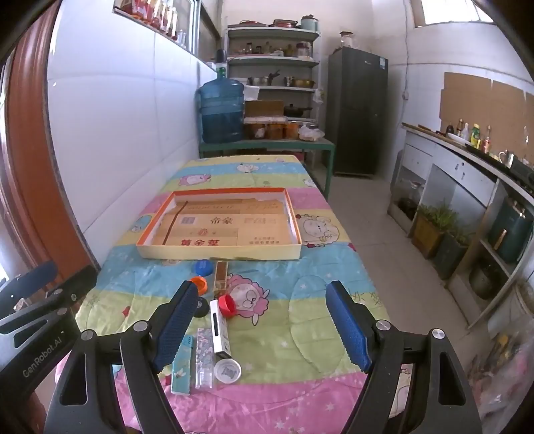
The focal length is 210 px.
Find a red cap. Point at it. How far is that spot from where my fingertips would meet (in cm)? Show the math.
Where the fingertips would meet: at (265, 285), depth ≈ 12.9 cm
Red cap: at (229, 304), depth ≈ 25.4 cm
Forward = object depth - fingertip depth = 25.4 - 12.9 = 12.5 cm
Right of the fingertips ≈ -4.6 cm
Down from the fingertips ≈ 6.3 cm
Distance = sqrt(forward^2 + right^2 + down^2) = sqrt(12.5^2 + (-4.6)^2 + 6.3^2) = 14.7 cm
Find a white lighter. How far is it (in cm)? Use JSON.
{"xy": [220, 330], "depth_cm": 21.8}
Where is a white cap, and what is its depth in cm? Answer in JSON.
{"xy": [228, 370], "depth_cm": 18.9}
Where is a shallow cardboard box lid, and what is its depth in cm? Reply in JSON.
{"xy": [220, 253], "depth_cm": 33.7}
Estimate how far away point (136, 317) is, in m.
0.241
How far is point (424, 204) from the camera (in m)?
1.062
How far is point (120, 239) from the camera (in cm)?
39.0
